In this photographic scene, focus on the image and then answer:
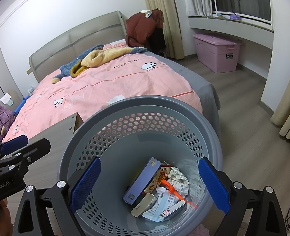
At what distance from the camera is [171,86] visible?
0.490 m

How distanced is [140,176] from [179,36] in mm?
2043

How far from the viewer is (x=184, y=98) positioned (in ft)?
1.511

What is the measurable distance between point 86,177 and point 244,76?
195.5 cm

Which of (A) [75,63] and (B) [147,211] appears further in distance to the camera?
(A) [75,63]

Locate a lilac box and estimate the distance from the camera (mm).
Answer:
[142,180], 321 mm

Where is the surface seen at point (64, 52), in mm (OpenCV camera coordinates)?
(-1394, -1126, 1686)

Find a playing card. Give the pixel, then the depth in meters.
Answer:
(168,213), 0.250 meters

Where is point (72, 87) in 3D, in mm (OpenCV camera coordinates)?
(-417, -174, 640)

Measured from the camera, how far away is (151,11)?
108.2cm

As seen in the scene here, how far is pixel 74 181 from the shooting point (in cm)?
7.0

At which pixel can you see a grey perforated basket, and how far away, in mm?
(129, 103), 263 mm

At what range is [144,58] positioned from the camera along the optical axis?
833 millimetres

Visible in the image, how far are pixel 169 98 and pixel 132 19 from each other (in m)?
1.472

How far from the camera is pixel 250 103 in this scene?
0.950 m

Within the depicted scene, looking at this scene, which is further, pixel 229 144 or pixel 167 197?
pixel 229 144

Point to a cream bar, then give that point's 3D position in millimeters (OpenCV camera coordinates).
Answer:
[143,207], at (-6, 246, 292)

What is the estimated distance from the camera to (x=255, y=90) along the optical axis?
3.497 feet

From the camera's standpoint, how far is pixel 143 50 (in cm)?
110.6

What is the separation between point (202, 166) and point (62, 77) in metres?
1.415

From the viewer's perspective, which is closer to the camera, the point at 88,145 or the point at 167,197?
the point at 88,145
